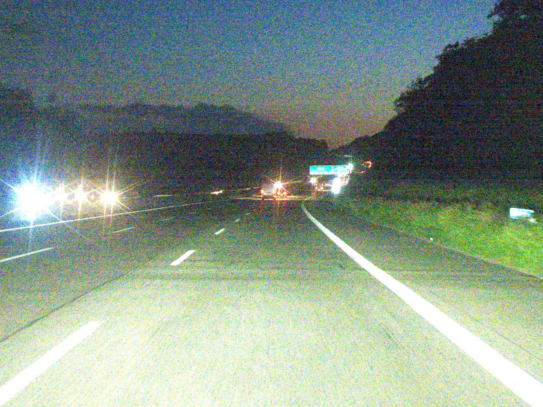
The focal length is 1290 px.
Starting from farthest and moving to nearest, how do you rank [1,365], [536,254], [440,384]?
[536,254] > [1,365] > [440,384]

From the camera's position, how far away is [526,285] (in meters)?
21.2

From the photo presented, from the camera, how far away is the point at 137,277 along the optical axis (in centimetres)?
2211

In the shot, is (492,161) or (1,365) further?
(492,161)

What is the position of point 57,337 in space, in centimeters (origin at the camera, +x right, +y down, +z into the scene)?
(-219, 136, 1319)

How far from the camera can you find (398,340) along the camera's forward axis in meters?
13.3

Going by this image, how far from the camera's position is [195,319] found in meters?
15.0

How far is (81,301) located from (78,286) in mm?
2623

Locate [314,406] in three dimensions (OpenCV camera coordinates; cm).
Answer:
(31, 144, 923)

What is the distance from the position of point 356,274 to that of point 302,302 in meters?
6.24

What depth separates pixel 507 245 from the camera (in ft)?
96.9

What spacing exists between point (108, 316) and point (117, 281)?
5608mm

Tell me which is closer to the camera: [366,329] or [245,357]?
[245,357]

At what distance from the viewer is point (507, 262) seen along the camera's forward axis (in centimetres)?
2797

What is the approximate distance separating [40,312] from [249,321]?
267 centimetres

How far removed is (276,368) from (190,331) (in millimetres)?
2940

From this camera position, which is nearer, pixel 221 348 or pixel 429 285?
pixel 221 348

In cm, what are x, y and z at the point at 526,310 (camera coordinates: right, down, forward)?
(335, 140, 1696)

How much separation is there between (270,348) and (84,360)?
6.40ft

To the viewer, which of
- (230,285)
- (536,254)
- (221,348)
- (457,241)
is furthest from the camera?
(457,241)

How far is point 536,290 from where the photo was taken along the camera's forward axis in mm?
20180

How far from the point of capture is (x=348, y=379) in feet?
34.5

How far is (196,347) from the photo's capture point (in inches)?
493
